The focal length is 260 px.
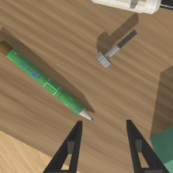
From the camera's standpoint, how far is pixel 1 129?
213 millimetres

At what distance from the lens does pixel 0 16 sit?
0.187 metres

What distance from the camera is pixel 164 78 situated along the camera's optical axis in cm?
19.3

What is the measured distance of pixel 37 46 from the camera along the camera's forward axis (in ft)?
0.628

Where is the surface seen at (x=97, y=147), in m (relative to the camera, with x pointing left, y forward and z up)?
(-0.009, 0.213, -0.051)

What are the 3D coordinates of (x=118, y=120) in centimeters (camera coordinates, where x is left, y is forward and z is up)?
(-2.6, 20.5, -2.7)

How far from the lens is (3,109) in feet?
0.681

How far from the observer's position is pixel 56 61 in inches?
7.64

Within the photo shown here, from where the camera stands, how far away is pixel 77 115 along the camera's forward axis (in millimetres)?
206

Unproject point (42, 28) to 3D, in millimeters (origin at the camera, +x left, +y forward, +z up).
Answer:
(32, 187, 42)

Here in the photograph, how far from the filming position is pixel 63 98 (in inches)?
7.62

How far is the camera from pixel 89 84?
7.78 inches
